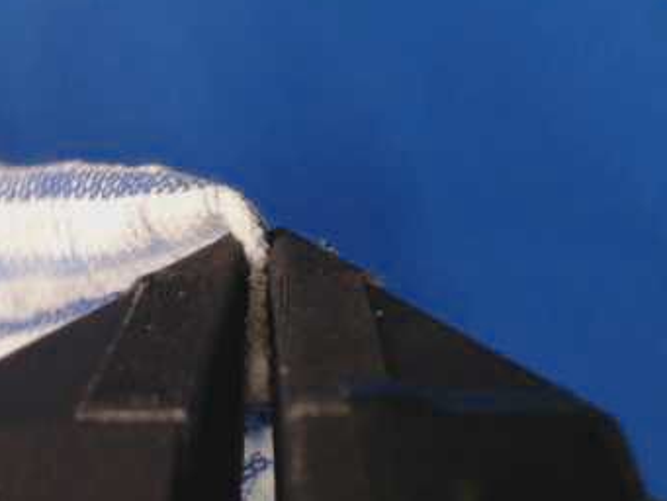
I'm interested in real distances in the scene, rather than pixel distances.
### Tell me how far it is between the point at column 409, row 349 and the point at column 587, row 22.
285 millimetres

### which one is more distant the point at column 409, row 349 or the point at column 587, row 22
the point at column 587, row 22

### Report the point-to-point distance between the point at column 358, row 32 and the point at column 98, row 67.
74 millimetres

### What is the Euclidean distance between the point at column 624, row 249 and the point at column 202, row 126?
117 millimetres

### Tell me how far into the scene the point at column 202, row 126 sits, measured from the camera.
343 millimetres

### Let me know the depth of the point at column 263, row 182.
338 millimetres

